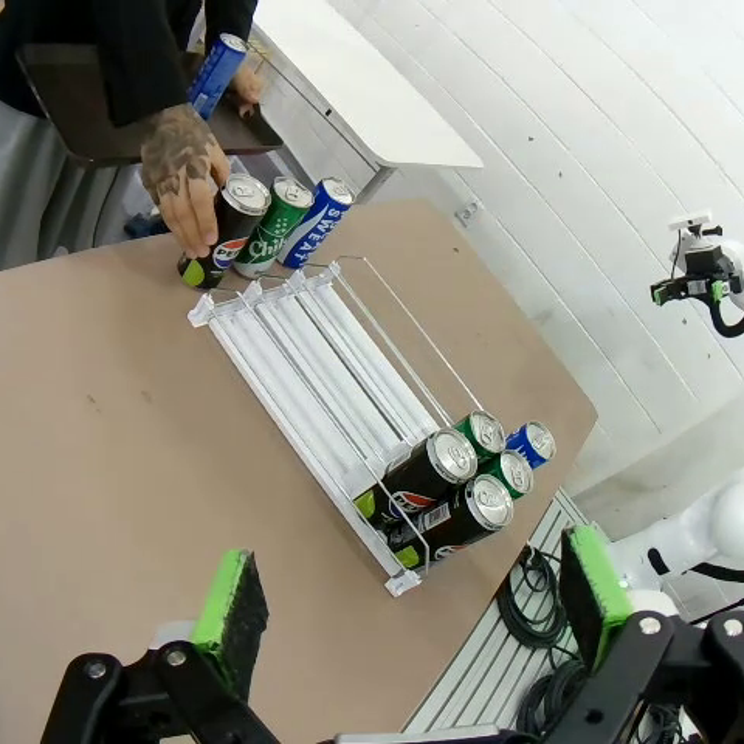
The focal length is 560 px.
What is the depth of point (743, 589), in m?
1.948
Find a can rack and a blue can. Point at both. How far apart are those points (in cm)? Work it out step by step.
Can rack: pixel (323, 372), depth ~ 66.6 cm
Blue can: pixel (532, 440), depth ~ 63.4 cm
Gap in the image plane ~ 25.7 cm
Depth gap = 66.6 - 63.4 = 3.2 cm
Total distance = sqrt(gap in the image plane**2 + depth gap**2) = sqrt(25.7**2 + 3.2**2) = 25.9 cm
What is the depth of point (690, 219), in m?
0.822
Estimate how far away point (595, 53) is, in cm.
168.7
